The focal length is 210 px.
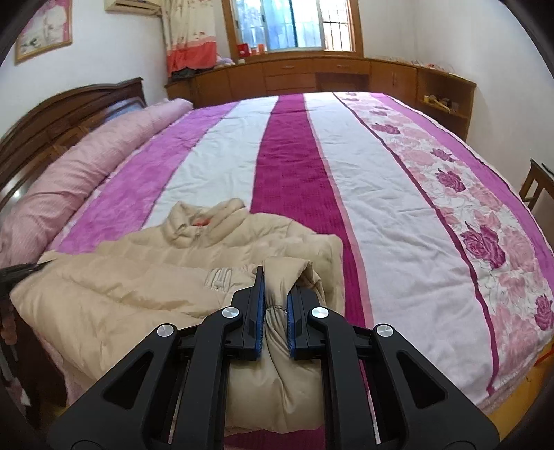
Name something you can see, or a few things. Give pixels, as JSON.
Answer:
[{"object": "wooden chair", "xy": [536, 187]}, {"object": "jacket", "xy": [114, 304]}, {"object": "dark headboard", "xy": [62, 117]}]

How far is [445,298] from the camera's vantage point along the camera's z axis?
0.725 feet

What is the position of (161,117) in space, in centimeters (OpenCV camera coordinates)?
(-75.3, -69.5, 114.1)

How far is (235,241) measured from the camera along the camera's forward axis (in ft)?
1.096

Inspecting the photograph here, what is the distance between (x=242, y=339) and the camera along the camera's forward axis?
0.068 metres

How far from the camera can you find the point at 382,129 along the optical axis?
0.670 metres

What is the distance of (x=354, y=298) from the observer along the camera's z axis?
264 millimetres

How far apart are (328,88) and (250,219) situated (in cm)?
219.7

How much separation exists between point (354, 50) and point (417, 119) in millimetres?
1903

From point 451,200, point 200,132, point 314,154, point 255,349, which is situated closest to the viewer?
point 255,349

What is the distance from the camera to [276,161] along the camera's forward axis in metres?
0.578

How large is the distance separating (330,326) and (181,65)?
2596 millimetres

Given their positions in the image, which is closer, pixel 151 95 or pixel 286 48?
pixel 151 95

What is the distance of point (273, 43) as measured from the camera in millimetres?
1964

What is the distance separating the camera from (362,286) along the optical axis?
27.4cm

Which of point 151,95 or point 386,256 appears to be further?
point 151,95

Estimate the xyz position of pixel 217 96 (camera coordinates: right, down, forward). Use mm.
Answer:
(-623, -1386, 1986)

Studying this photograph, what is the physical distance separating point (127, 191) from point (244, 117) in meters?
0.684
